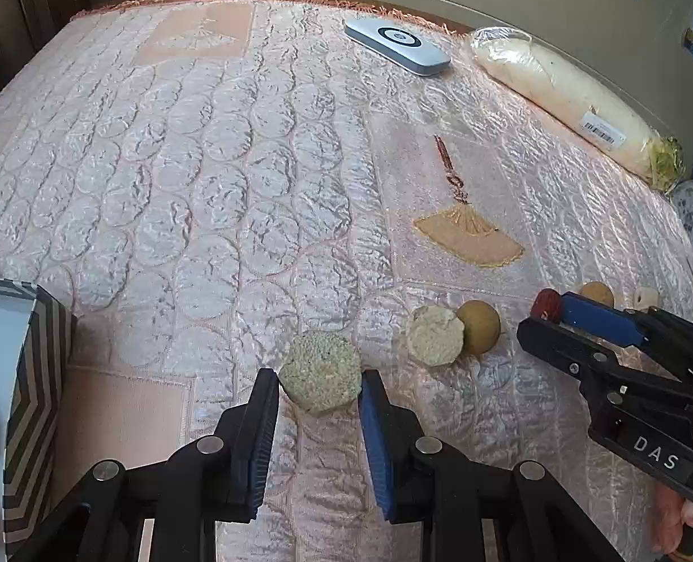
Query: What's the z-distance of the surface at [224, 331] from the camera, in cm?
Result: 14.0
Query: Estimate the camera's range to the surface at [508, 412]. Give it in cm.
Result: 15.3
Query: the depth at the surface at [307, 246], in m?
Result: 0.167
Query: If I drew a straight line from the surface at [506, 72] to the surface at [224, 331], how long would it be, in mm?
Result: 346
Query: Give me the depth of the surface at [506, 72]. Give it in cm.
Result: 28.0
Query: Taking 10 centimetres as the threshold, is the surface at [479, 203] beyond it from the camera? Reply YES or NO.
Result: YES
